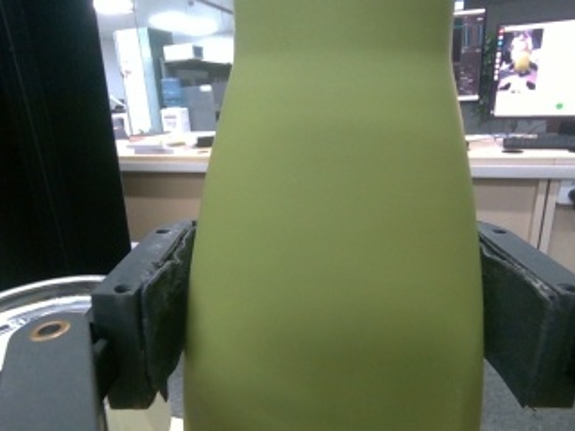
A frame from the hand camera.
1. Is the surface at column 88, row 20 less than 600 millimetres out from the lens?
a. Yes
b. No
b.
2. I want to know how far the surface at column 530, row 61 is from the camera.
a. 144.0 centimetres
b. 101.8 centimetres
a.
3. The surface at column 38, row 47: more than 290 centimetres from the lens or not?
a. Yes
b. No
b.
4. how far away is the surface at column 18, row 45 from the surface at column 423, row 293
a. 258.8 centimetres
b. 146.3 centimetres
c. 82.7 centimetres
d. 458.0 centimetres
b.
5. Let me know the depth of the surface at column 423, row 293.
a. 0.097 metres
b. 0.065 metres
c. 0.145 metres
b.
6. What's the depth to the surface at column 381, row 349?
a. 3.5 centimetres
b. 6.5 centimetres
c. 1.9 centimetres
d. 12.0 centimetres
b.
